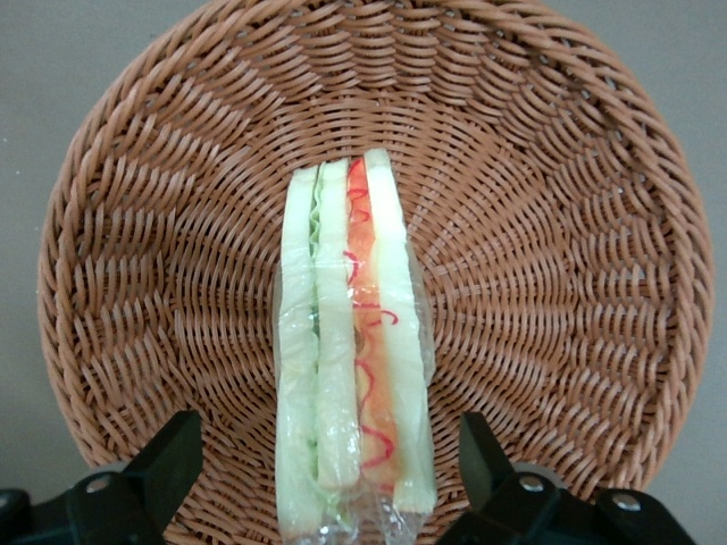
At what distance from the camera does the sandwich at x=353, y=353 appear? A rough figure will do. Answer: 15cm
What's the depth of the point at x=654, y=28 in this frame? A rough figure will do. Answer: 23cm
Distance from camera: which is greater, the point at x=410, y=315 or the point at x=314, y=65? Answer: the point at x=314, y=65
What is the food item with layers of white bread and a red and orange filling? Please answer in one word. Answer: Sandwich
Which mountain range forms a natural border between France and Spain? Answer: The Pyrenees form a natural border between France and Spain.
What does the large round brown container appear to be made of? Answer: Woven wicker or rattan
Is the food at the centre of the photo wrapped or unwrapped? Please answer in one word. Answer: Wrapped
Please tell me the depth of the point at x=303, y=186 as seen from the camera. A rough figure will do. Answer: 19cm
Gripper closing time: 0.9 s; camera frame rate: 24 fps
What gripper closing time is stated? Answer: The stated gripper closing time is 0.9 s.
